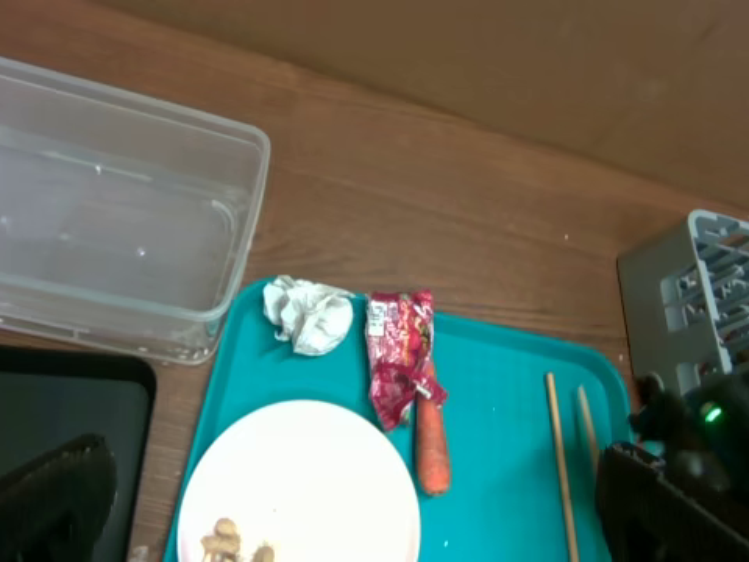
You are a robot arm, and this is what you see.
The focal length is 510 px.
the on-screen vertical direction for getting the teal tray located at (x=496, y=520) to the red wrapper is up
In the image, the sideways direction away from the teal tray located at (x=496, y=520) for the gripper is left.
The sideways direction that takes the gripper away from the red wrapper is left.
